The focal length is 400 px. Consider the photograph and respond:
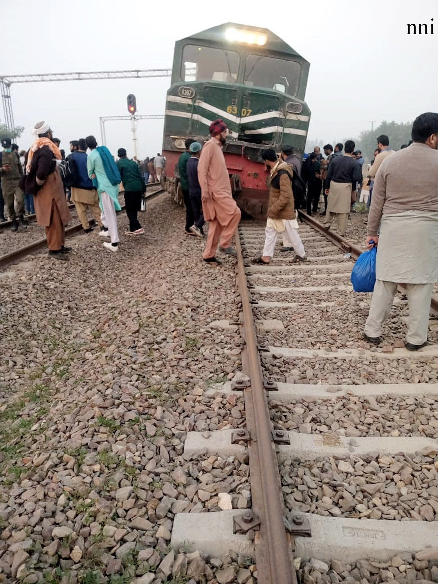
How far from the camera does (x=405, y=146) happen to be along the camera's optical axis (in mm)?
8086

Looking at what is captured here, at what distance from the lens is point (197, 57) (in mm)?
8906

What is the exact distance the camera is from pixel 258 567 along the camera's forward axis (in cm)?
151

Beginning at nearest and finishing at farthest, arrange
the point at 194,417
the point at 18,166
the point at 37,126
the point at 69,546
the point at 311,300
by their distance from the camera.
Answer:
the point at 69,546 < the point at 194,417 < the point at 311,300 < the point at 37,126 < the point at 18,166

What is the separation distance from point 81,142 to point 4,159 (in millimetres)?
2563

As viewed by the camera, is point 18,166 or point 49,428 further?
point 18,166

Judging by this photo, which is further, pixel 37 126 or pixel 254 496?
pixel 37 126

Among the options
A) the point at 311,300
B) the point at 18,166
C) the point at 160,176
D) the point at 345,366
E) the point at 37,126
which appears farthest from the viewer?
the point at 160,176

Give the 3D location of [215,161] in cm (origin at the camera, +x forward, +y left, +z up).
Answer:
(541, 5, 175)

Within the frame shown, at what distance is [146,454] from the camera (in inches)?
86.0

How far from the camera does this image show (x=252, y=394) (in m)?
2.56

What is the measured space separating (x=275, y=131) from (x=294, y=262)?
373 centimetres

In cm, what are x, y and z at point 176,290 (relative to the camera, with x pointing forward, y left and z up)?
(478, 50, 2)

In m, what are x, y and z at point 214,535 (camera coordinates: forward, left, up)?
(1.69, 0.02, -1.02)

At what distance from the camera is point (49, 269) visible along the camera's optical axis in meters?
5.61

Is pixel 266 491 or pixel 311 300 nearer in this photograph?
pixel 266 491

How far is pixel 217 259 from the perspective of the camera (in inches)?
238

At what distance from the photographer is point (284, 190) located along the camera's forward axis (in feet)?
18.2

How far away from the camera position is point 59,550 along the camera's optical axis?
1.66 metres

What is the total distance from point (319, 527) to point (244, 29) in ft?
31.4

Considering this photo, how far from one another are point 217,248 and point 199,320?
2.69 metres

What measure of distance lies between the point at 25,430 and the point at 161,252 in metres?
4.56

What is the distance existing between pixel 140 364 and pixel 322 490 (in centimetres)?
166
